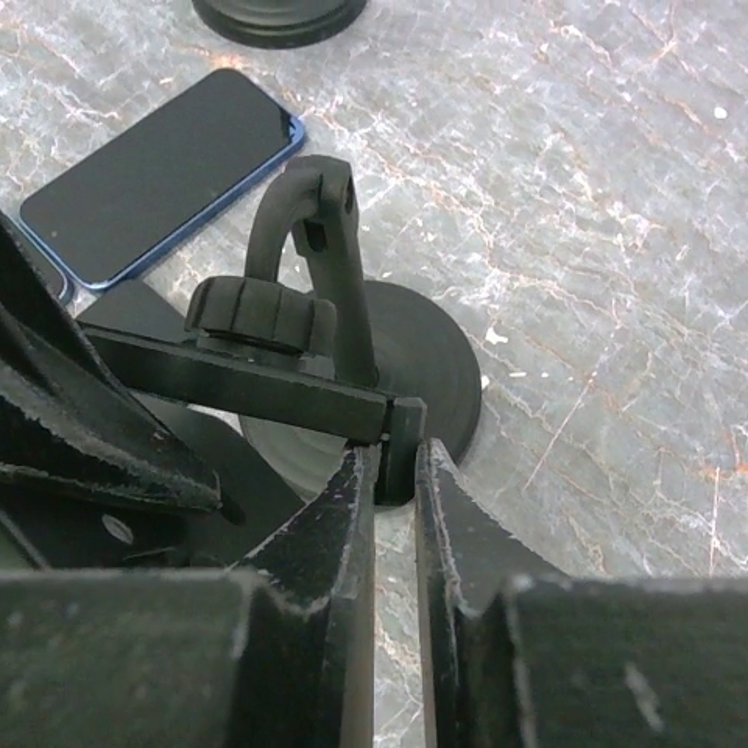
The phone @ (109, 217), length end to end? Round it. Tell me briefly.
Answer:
14cm or so.
